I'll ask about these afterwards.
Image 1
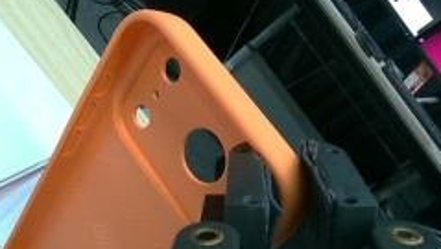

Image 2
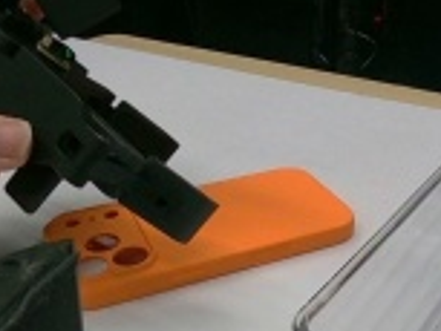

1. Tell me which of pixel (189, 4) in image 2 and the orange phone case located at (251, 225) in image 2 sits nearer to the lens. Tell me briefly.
Closer: the orange phone case located at (251, 225) in image 2
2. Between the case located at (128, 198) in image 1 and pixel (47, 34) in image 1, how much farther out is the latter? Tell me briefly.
By about 7.7 inches.
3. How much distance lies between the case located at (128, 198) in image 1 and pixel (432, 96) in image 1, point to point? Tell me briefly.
57.3 inches
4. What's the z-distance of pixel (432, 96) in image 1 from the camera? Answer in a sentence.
I'd say 54.2 inches.
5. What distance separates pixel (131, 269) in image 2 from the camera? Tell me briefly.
Looks like 11.3 inches.
